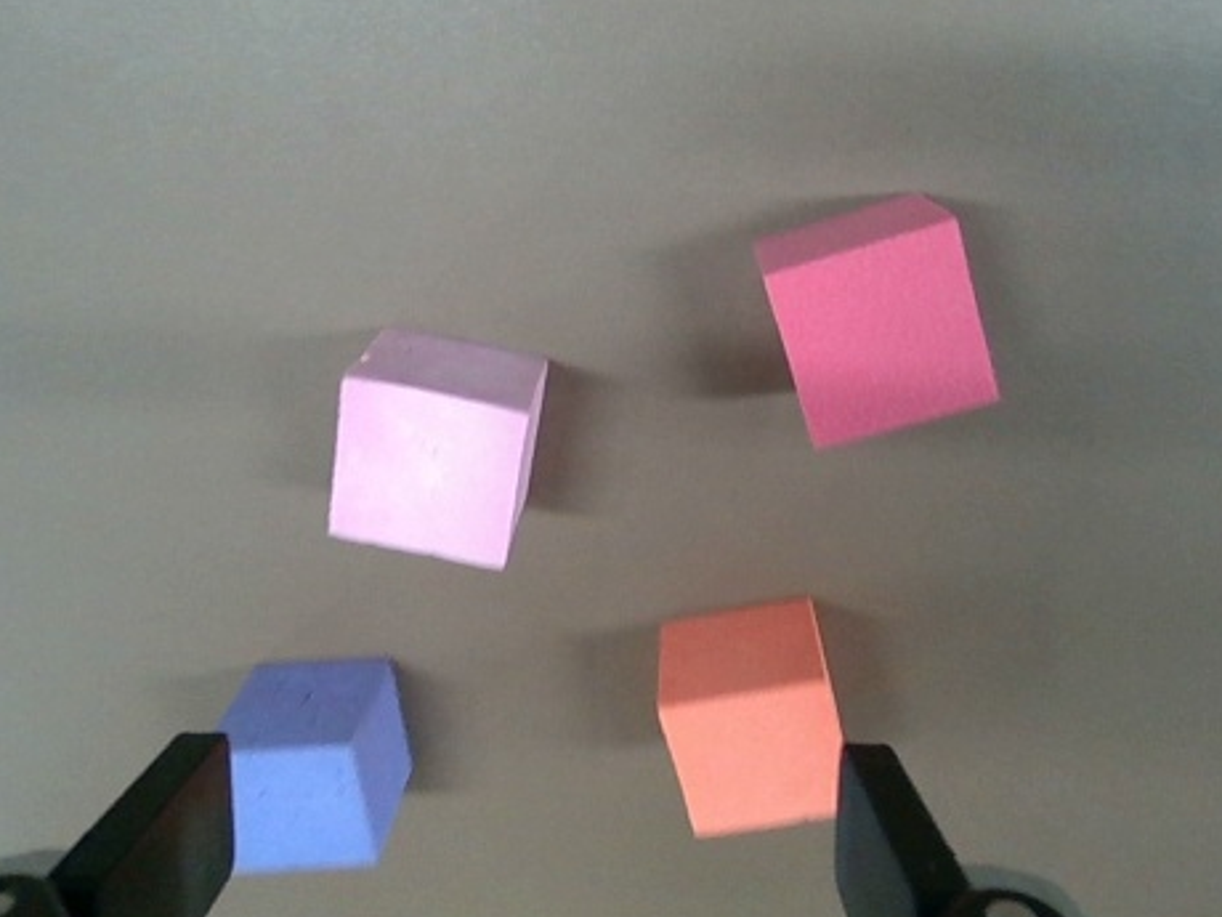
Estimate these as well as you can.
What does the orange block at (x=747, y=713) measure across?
That'd be about 6.1cm.

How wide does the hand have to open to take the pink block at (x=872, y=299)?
Just about 5.7cm.

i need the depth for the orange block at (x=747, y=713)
That's 36.9cm.

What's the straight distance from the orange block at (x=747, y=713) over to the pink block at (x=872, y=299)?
15.7cm or so.

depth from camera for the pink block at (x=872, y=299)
31.2cm.

